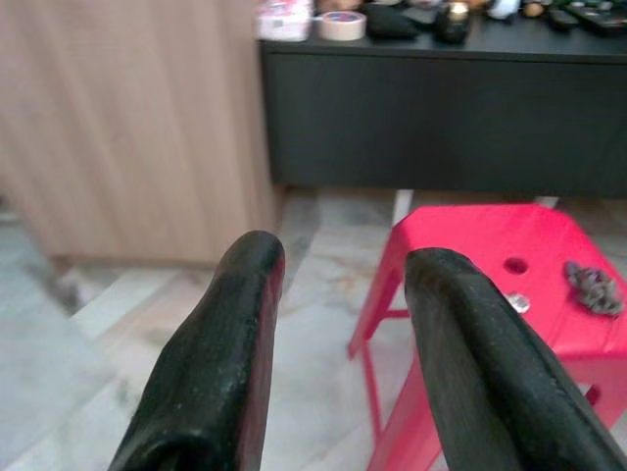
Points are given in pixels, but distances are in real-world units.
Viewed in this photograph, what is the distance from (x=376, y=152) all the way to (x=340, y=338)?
440mm

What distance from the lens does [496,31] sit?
879 mm

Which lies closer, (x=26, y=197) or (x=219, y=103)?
(x=219, y=103)

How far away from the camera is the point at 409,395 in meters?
0.52

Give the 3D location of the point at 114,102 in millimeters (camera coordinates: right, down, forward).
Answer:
(-360, -232, 701)

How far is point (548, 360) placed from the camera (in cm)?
6.1

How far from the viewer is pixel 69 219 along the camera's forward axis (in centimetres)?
89.1

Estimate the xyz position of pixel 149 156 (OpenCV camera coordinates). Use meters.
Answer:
(-0.327, -0.150, 0.774)

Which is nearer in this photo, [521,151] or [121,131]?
[121,131]

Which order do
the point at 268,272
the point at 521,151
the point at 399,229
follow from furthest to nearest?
the point at 521,151 > the point at 399,229 > the point at 268,272

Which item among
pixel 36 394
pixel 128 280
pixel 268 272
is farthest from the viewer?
pixel 128 280

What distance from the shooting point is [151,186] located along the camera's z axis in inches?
32.47

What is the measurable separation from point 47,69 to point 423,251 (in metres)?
0.80

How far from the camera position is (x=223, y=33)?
0.61 m

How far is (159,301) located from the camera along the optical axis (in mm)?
972

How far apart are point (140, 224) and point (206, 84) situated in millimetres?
384

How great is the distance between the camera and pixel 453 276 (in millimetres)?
81

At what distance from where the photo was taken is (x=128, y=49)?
2.091 feet

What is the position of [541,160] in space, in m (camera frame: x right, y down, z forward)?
(0.530, -0.171, 0.926)

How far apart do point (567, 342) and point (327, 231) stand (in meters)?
0.82

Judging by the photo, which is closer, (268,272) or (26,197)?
(268,272)

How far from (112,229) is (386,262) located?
2.096ft

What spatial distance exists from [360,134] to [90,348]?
77.2cm
